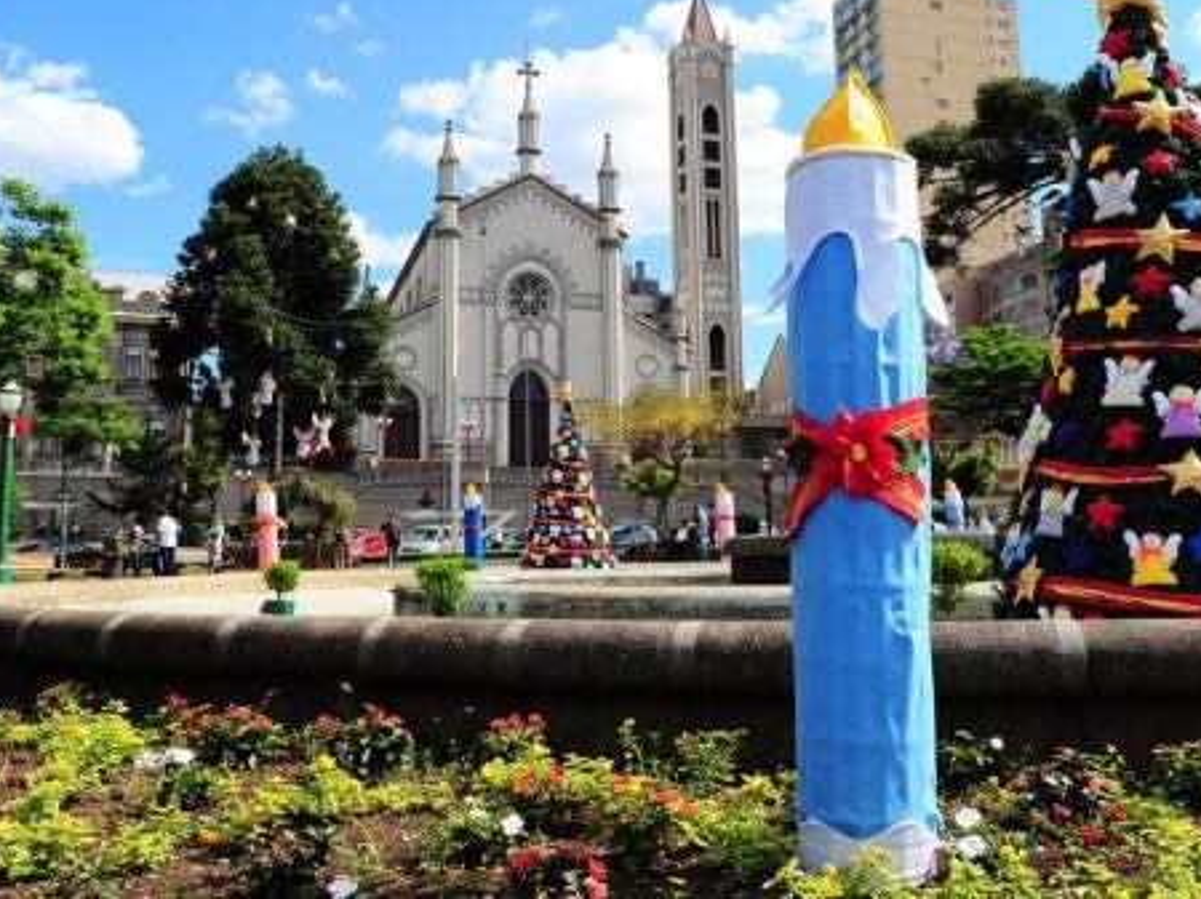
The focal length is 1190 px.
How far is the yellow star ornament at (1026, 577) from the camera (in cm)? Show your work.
Endpoints: (1035, 557), (1022, 601)
Actual size ≈ 28.0 cm
Size in the image = √((1035 − 1022)² + (601 − 557)²) = 46 px
Depth = focal length × actual size ÷ size in the image = 1190 × 28.0 ÷ 46 = 724.3 cm
